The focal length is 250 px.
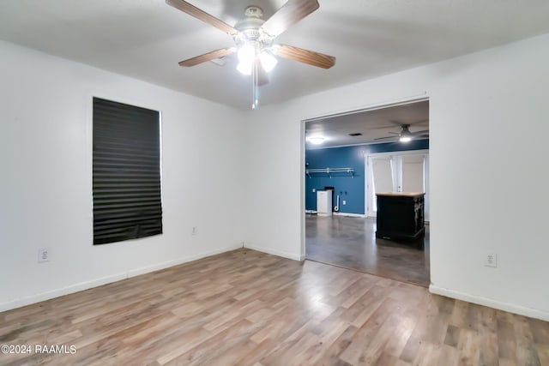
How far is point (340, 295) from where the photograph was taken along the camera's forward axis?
8.44 feet

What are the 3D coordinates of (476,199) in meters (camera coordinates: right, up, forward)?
(1.92, -0.16, 2.41)

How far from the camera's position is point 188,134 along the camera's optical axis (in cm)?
366

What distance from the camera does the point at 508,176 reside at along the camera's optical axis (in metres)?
2.26

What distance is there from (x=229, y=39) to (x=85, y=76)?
1.73 meters

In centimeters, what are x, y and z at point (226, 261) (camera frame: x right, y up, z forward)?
(-71, -114, 368)

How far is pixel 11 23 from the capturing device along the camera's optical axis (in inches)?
78.0

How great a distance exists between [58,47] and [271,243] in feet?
11.3

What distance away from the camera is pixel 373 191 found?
8.01m

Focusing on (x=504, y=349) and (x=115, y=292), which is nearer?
(x=504, y=349)

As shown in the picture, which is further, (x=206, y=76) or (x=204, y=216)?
(x=204, y=216)

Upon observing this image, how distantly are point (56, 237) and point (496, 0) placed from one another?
13.6ft

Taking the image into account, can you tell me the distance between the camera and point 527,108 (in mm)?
2188

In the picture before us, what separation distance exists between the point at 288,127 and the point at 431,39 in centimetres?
208

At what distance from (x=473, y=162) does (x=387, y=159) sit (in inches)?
223

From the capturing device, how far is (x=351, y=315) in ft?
7.15

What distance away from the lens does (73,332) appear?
6.37ft

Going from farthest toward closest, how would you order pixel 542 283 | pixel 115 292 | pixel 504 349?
pixel 115 292
pixel 542 283
pixel 504 349

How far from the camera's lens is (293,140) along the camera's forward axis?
12.5 feet

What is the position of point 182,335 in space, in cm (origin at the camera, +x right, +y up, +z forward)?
(-70, -115, 191)

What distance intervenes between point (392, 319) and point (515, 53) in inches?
101

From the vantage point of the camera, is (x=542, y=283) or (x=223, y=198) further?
(x=223, y=198)

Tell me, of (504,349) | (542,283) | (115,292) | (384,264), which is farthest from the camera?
(384,264)
